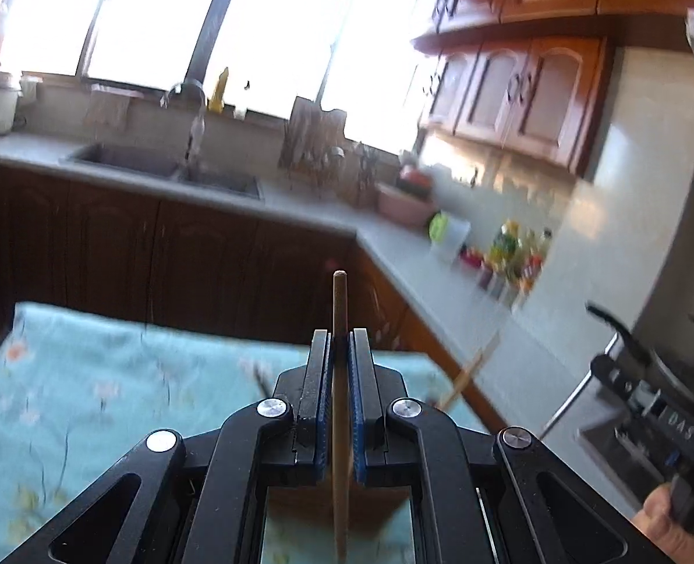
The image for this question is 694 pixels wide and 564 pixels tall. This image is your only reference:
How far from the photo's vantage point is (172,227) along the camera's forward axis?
110.3cm

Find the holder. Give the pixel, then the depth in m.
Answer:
[383, 498], 0.308 m

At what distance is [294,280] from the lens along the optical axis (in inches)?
52.58

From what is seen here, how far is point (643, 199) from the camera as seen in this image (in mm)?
620

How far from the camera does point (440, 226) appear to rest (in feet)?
4.199

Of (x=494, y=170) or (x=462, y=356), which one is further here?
(x=494, y=170)

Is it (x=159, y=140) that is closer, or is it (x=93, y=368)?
(x=93, y=368)

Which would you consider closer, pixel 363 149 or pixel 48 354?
pixel 48 354

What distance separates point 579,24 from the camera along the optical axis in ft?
2.101

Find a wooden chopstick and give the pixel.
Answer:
(339, 309)

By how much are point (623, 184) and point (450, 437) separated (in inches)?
36.88

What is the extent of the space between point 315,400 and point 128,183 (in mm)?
1191

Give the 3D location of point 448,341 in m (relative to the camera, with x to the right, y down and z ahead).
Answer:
(0.222, 0.133, 0.766)

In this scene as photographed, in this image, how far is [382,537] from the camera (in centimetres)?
34.5

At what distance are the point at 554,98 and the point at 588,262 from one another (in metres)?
0.489

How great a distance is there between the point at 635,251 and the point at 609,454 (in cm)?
46.2

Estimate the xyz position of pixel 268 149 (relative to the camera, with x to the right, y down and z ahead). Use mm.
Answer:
(-369, -616, 1571)

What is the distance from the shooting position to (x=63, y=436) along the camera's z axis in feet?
0.956

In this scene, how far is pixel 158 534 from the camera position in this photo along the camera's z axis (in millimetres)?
47

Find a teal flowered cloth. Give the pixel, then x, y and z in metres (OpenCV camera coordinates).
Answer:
(92,390), at (-0.331, 0.153, 0.371)
